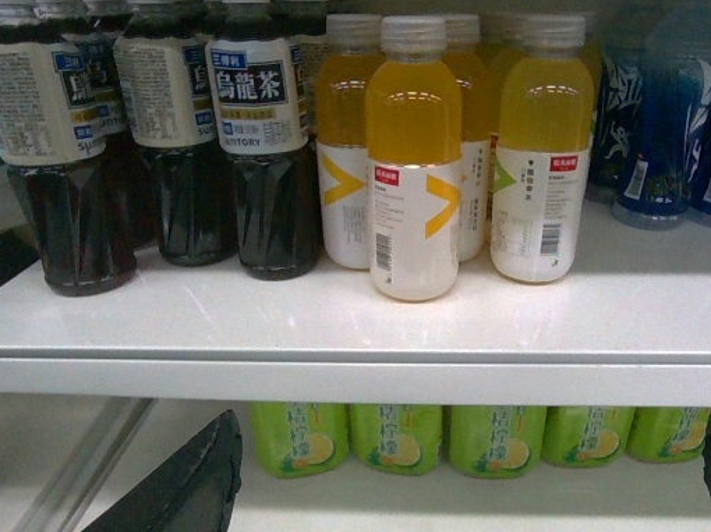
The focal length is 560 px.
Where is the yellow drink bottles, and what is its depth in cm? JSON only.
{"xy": [411, 162], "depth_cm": 35.0}
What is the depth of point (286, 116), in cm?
38.0
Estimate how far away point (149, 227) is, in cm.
47.5
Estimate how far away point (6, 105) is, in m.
0.34
